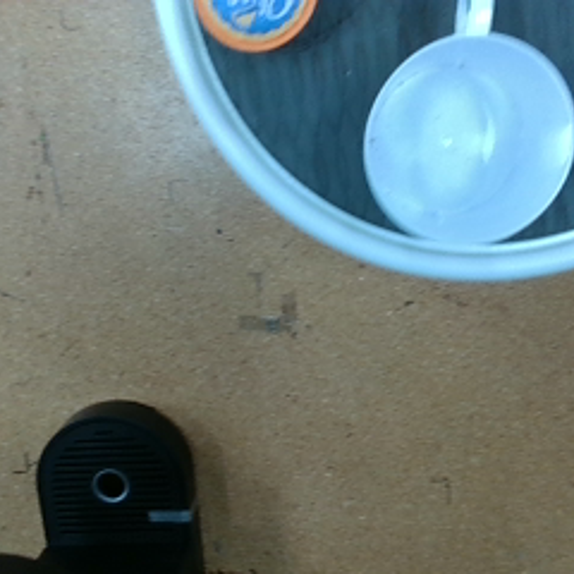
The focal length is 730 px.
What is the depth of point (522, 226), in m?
0.262
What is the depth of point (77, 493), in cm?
57.4
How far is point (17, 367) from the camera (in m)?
0.584
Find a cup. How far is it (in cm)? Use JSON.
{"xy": [469, 137], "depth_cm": 32.4}
